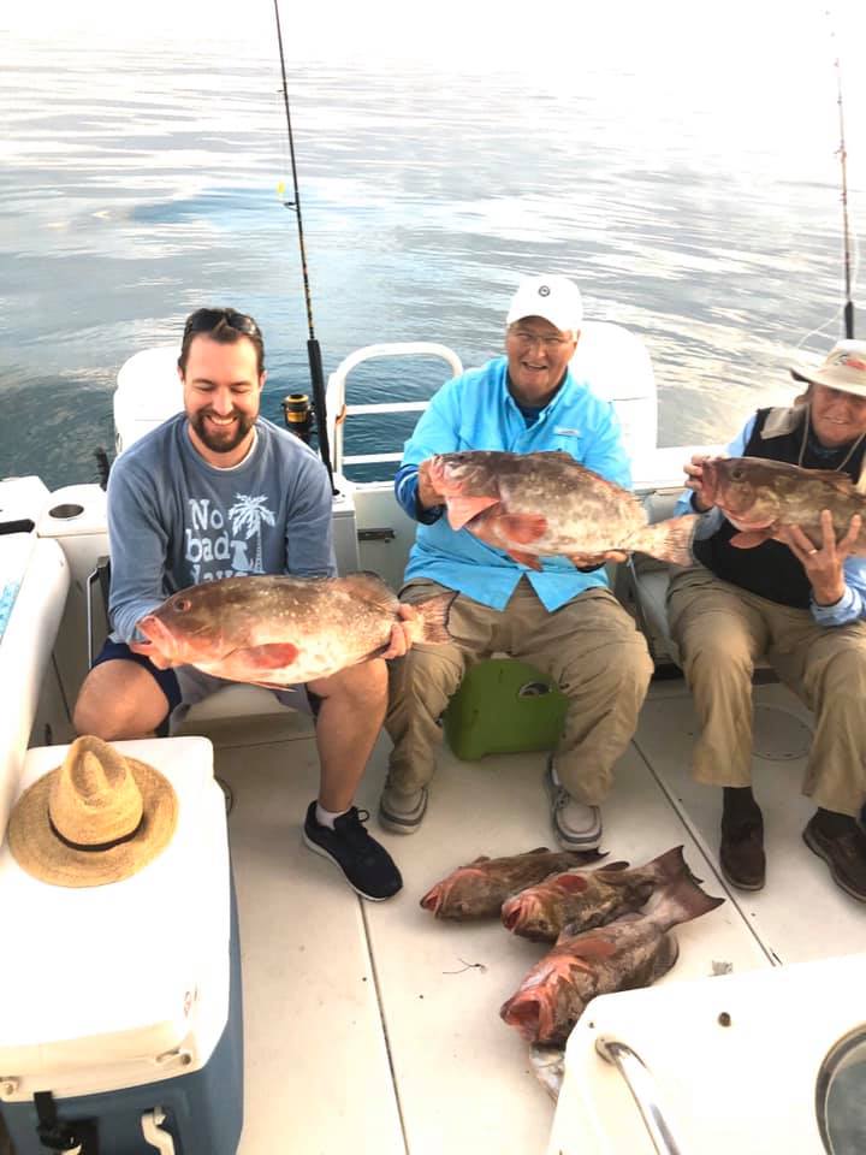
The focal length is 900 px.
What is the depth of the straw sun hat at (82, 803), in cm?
162.7
